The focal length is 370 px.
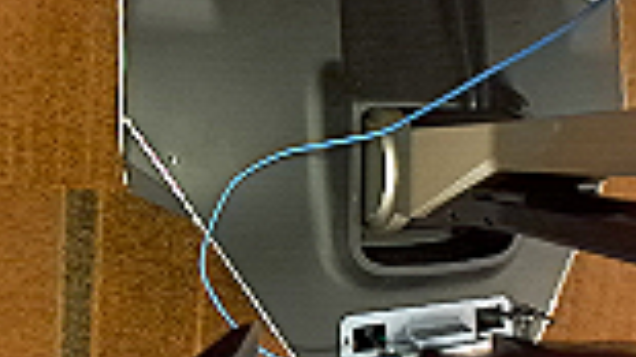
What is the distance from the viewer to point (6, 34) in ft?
1.890

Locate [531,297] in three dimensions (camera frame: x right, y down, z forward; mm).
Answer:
(270, 151, 478)

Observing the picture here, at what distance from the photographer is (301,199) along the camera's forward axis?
39.4cm

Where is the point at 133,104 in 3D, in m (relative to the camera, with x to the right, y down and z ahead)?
(-0.181, -0.073, 0.361)

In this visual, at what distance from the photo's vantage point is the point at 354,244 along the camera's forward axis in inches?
15.03

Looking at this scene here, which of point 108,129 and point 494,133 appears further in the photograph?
point 108,129

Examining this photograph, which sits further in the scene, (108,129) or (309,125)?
(108,129)

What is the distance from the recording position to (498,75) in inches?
18.88

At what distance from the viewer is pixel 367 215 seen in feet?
1.224

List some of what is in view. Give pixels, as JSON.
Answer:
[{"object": "blue cable", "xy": [272, 157]}]

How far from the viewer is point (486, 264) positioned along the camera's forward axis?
0.428m

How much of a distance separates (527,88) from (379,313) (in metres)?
0.344

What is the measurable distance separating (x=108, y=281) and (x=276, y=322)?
0.410 meters

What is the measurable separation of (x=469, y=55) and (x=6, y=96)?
2.302 feet

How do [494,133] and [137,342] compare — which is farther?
[137,342]

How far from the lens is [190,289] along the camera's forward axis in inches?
26.60

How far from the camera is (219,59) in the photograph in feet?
1.251

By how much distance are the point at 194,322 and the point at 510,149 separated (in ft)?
2.067
